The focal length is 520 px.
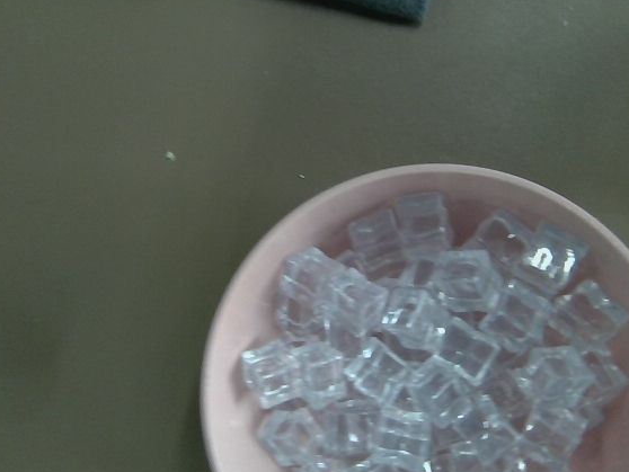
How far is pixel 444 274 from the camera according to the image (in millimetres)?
247

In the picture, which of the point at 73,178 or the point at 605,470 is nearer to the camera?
the point at 605,470

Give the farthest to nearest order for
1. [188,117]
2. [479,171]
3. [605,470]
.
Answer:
[188,117] → [605,470] → [479,171]

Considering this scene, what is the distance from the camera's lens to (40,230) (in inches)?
13.19

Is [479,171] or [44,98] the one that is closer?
[479,171]

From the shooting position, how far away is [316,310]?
25.8cm

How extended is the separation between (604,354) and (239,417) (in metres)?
0.174

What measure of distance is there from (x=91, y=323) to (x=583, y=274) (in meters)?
0.282

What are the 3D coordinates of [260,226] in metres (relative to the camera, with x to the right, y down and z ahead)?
(-0.033, -0.006, 0.323)

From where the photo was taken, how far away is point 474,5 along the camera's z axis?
0.316m

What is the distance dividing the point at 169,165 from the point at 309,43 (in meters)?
0.116

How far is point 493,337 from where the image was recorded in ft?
0.808

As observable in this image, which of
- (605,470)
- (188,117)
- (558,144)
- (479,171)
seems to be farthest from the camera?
(188,117)

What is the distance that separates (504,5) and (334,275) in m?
0.198

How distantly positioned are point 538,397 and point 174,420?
212 millimetres

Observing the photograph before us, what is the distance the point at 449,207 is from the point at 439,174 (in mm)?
32

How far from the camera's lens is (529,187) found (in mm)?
217

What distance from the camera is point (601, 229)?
0.701 ft

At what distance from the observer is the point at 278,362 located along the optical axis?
25.5 centimetres

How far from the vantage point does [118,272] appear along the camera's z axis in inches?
12.98

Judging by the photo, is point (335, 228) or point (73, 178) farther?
point (73, 178)

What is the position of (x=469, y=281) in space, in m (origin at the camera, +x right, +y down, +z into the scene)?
(0.072, 0.021, 0.244)

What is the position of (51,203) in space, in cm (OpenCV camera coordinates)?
(-16.9, -2.1, 33.5)
